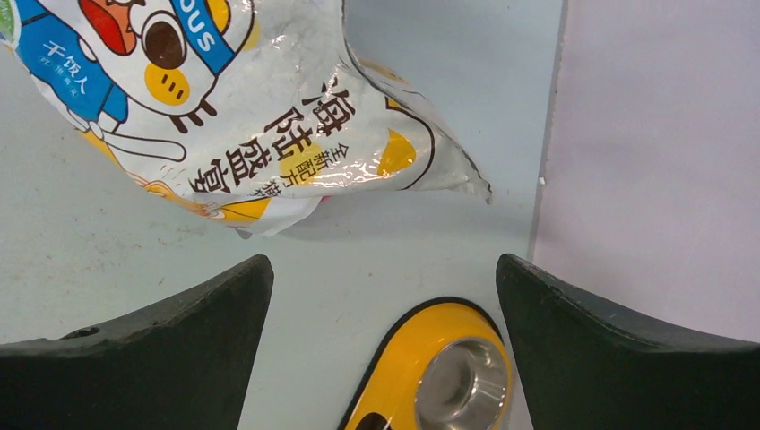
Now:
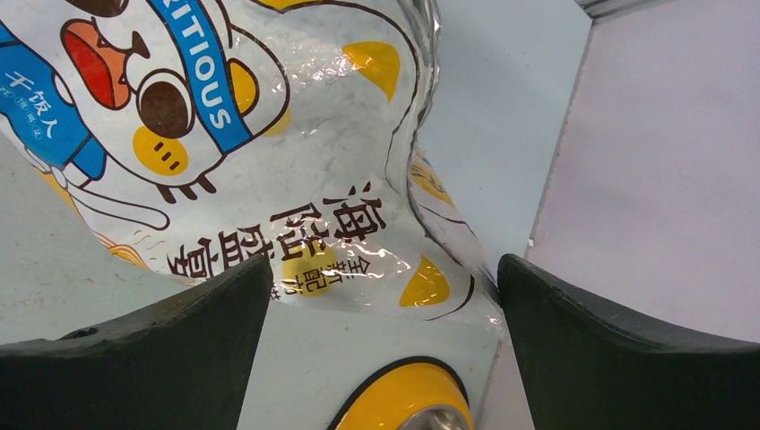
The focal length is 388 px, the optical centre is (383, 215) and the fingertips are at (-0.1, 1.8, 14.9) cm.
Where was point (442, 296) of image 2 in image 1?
[411, 160]
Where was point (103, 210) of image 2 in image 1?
[133, 150]
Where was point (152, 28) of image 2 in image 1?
out of view
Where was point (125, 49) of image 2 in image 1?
[127, 3]
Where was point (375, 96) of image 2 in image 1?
out of view
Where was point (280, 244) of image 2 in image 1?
[275, 148]
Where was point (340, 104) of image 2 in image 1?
[294, 5]
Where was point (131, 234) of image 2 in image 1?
[158, 170]
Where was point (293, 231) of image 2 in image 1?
[284, 136]
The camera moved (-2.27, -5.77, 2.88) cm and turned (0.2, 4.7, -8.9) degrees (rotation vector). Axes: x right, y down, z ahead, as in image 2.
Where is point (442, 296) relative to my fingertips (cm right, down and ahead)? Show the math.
Same point in image 1: (411, 160)
Lens distortion: small
Corrected for the turn = (411, 160) rotated by (-0.2, -4.7, 8.9) degrees = (387, 164)
Parallax in y = 164 − 296 = -132 px
Pixels from centre = 164 − 215 = -51 px
Depth = (focal length × move down − pixels from centre × move ahead) ÷ parallax = (388 × (-5.77) − (-51) × 2.88) ÷ (-132) = (-2238.76 − (-146.88)) ÷ (-132) = -2091.88 ÷ (-132) = 15.8 cm
Right of the camera = (x − centre x) × depth ÷ focal length = (442 − 383) × 15.8 ÷ 388 = 2.4 cm
Down from the camera = (y − centre y) × depth ÷ focal length = (296 − 215) × 15.8 ÷ 388 = 3.3 cm
From the fingertips = (right, down, depth) − fingertips = (2.4, 3.3, 15.8) − (-0.1, 1.8, 14.9) = (2.5, 1.5, 0.9) cm
Between the fingers? maybe
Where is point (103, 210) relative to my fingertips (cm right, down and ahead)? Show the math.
Same point in image 1: (133, 150)
Lens distortion: small
Corrected for the turn = (133, 150) rotated by (-0.2, -4.7, 8.9) degrees = (100, 105)
Parallax in y = 105 − 210 = -105 px
Pixels from centre = 105 − 215 = -110 px
Depth = (focal length × move down − pixels from centre × move ahead) ÷ parallax = (388 × (-5.77) − (-110) × 2.88) ÷ (-105) = (-2238.76 − (-316.8)) ÷ (-105) = -1921.96 ÷ (-105) = 18.3 cm
Right of the camera ≈ -13.4 cm
Down from the camera ≈ -0.3 cm
From the fingertips = (right, down, depth) − fingertips = (-13.4, -0.3, 18.3) − (-0.1, 1.8, 14.9) = (-13.3, -2.1, 3.4) cm
Between the fingers? no
